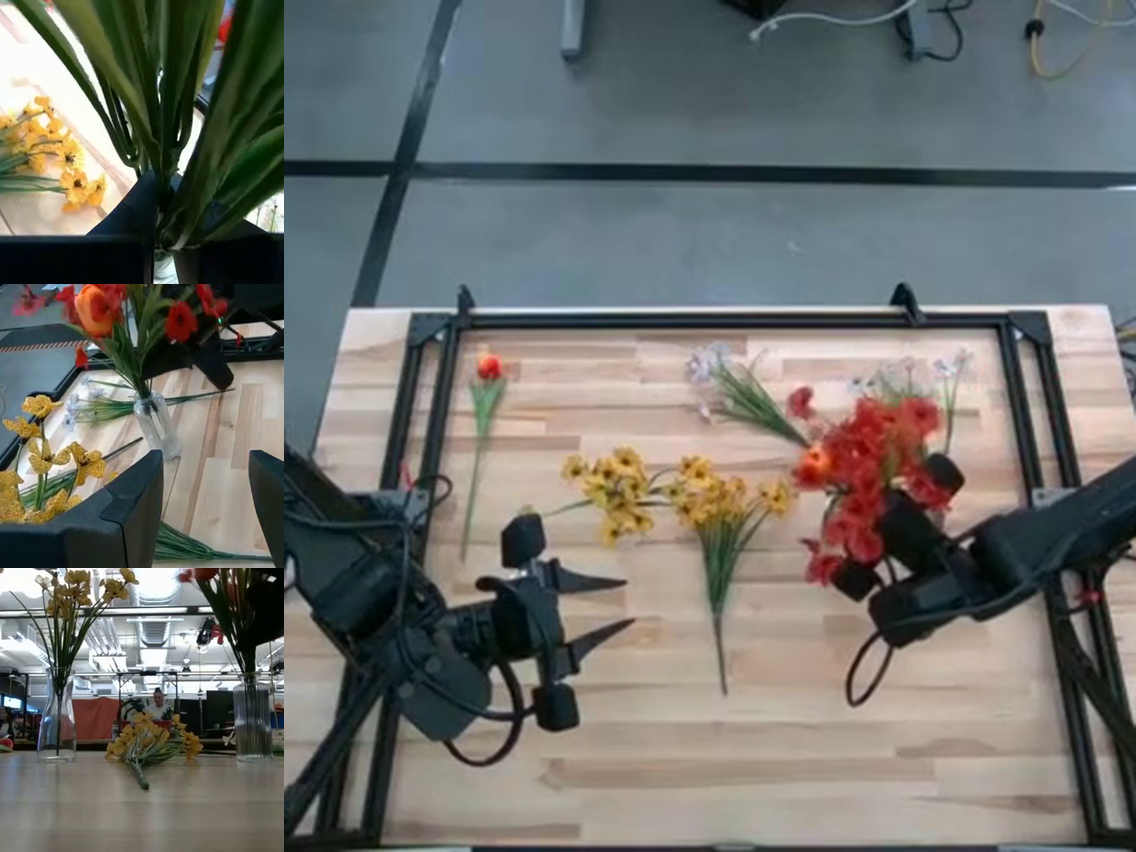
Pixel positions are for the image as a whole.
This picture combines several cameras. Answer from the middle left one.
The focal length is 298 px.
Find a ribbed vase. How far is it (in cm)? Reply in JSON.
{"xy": [157, 426], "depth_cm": 44.3}
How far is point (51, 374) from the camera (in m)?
2.61
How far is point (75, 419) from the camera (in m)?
0.66
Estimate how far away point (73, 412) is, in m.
0.68
